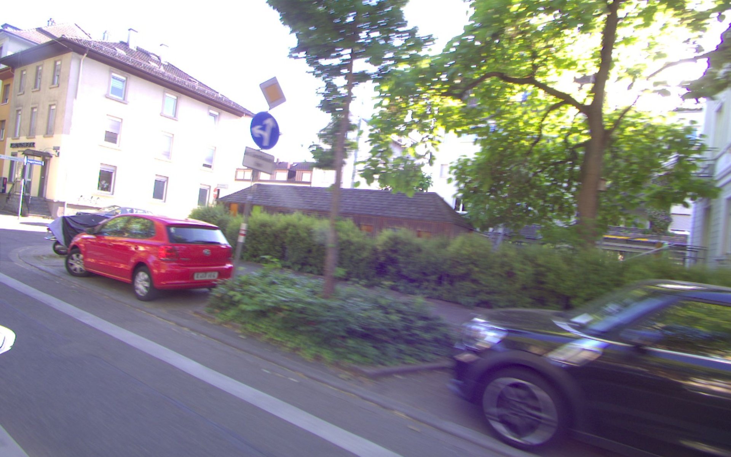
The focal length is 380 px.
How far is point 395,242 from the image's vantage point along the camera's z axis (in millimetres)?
9532

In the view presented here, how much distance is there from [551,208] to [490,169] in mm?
3791

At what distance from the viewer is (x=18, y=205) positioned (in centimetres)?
2178

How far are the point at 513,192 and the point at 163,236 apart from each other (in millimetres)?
9933

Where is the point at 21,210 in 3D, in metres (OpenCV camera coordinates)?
(-18.46, -1.44, 20.04)

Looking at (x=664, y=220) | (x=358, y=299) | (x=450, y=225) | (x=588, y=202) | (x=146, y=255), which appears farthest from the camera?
(x=664, y=220)

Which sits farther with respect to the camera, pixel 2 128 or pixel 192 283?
pixel 2 128

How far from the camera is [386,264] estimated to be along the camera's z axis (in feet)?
33.1

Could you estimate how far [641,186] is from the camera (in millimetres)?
11661

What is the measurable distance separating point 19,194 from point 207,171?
11635 millimetres

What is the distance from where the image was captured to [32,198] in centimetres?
2354

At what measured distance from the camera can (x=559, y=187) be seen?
13.1 meters

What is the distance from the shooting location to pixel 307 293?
601cm

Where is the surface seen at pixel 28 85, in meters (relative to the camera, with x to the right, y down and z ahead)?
(-22.57, -9.84, 25.04)

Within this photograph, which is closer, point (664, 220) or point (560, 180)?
point (560, 180)

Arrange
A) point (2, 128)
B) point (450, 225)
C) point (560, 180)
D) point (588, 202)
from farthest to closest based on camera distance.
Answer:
point (2, 128) > point (560, 180) > point (450, 225) > point (588, 202)

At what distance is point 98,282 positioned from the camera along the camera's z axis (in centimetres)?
751

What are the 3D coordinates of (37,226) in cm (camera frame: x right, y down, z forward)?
(-1718, -59, 1956)

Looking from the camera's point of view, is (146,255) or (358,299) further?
(146,255)

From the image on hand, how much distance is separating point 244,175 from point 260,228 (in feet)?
165

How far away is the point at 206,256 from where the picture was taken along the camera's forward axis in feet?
22.2

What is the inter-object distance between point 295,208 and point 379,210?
11.0 feet

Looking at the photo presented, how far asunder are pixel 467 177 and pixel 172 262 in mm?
9567
